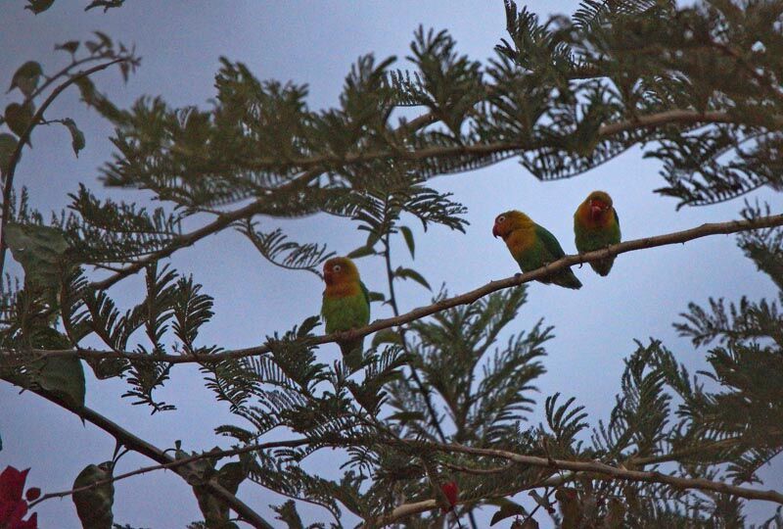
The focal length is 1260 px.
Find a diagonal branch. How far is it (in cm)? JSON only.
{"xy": [411, 156], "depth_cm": 127.7}
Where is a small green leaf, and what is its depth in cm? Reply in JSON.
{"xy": [38, 252], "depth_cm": 153.6}
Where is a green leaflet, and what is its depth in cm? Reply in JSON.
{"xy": [64, 379], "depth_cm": 158.0}
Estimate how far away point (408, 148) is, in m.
1.294
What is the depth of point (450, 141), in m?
1.290
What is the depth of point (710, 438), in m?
1.722
